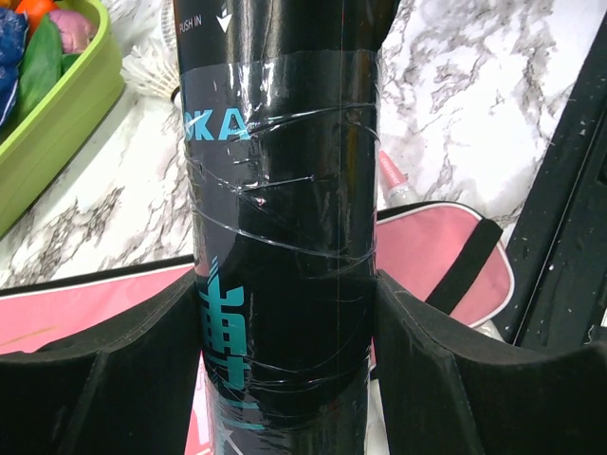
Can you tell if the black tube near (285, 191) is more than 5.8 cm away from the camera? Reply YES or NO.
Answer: YES
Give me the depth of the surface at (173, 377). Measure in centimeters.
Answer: Estimated at 10.4 cm.
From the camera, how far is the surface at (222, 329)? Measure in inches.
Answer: The surface at (222, 329) sits about 4.4 in away.
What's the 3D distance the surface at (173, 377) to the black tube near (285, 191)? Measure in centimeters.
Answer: It comes to 6.1 cm.
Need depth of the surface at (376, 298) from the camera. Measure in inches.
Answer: Somewhere near 5.0 in.
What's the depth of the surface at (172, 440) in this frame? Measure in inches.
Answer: Roughly 4.1 in.
